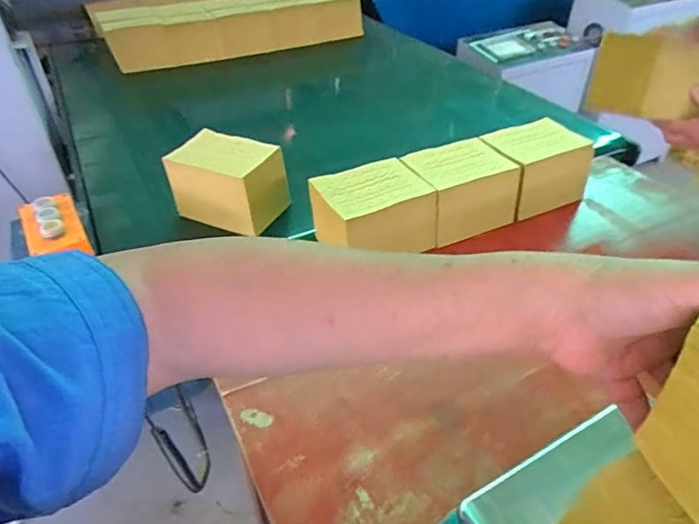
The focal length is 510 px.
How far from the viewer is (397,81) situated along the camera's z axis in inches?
61.72

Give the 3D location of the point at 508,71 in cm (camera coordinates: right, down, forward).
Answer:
(61.0, -73.2, 194.9)

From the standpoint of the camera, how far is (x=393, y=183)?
2.596 ft

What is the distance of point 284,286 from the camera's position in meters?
0.282

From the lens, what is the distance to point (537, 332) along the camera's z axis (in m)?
0.265

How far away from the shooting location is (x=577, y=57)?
6.687 feet

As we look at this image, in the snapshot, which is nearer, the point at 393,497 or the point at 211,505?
the point at 393,497

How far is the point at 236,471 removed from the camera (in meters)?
1.378

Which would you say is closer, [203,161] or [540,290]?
[540,290]

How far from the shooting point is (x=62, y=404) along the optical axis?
229 millimetres

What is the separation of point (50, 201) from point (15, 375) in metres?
0.629

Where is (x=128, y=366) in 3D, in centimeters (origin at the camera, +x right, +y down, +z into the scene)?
(-11.1, 5.3, 25.7)

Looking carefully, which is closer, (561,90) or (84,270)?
(84,270)

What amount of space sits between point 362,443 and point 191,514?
3.303ft

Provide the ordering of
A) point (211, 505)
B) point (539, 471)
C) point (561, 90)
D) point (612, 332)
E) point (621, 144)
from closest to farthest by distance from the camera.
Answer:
point (612, 332)
point (539, 471)
point (621, 144)
point (211, 505)
point (561, 90)

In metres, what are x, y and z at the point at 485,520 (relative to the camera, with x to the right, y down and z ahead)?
(0.107, 0.202, 0.399)

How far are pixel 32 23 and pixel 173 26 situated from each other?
19.65 inches

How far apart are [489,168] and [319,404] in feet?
1.536

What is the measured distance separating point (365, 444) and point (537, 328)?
347mm

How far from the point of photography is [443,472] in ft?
1.742

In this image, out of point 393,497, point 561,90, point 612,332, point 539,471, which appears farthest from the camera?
point 561,90

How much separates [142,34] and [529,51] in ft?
4.775

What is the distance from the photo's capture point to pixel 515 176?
0.827 metres
